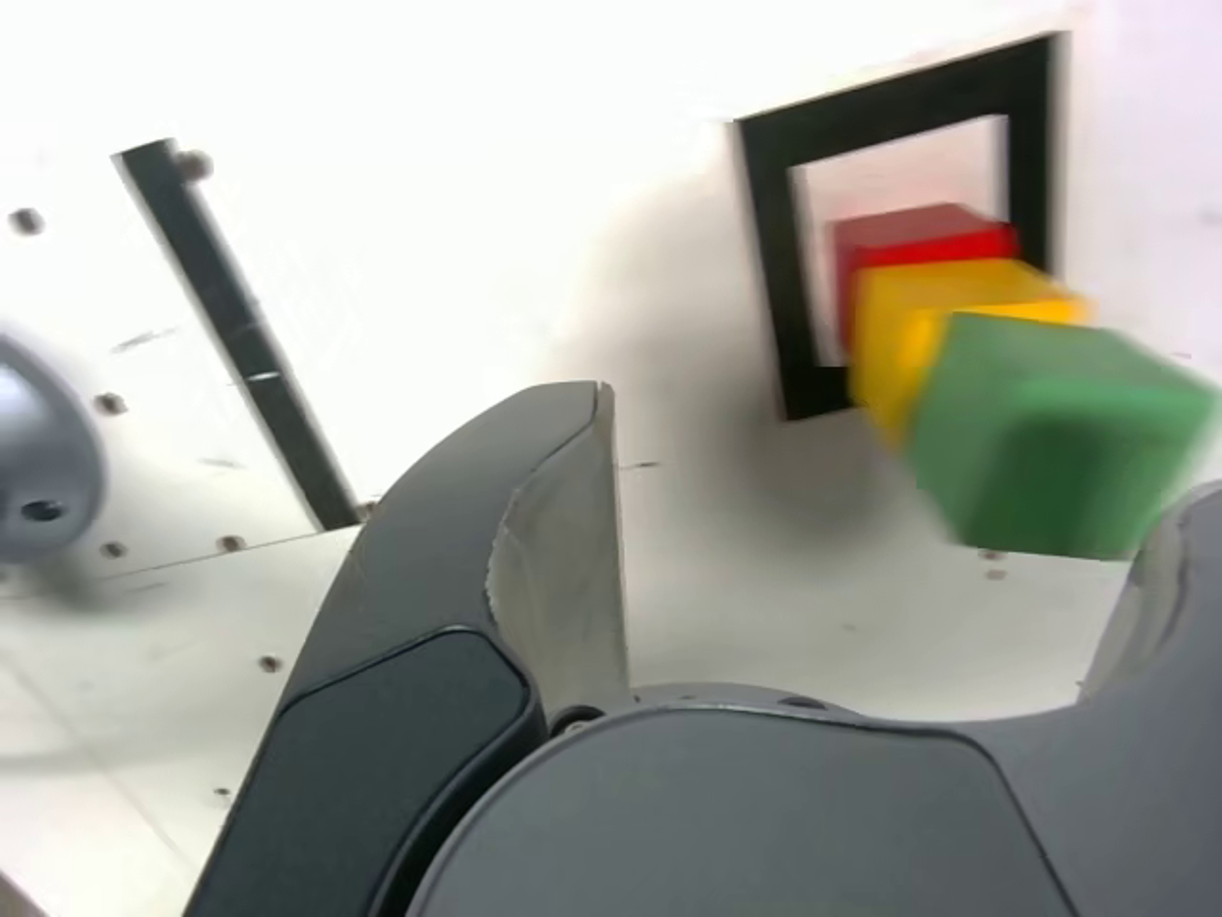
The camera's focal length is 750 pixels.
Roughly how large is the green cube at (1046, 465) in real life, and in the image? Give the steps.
Actual span ≈ 5.0 cm
Endpoints: (1018, 551), (1092, 330)
Apparent span = sqrt((1092 - 1018)^2 + (551 - 330)^2) = 233 px
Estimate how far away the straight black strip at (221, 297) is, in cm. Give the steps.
Actual span ≈ 14.9 cm
Endpoints: (142, 147), (343, 526)
Apparent span = sqrt((343 - 142)^2 + (526 - 147)^2) = 429 px
Distance from the camera = focal length * actual span / apparent span = 750 * 14.9 / 429 = 26.0 cm
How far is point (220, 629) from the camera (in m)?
0.33
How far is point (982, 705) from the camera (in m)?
0.35
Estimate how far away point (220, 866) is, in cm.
5.8
